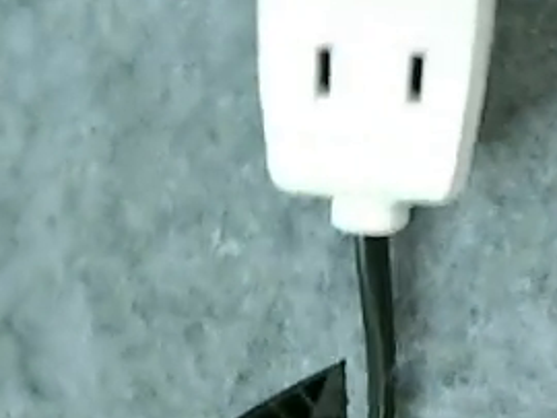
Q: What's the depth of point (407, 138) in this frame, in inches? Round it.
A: 5 inches
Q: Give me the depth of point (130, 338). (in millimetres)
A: 171 millimetres
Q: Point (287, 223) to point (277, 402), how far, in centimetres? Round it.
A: 5 centimetres
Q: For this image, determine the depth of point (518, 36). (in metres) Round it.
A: 0.14 metres
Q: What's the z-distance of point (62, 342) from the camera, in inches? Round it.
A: 7 inches
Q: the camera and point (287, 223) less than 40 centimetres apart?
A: yes
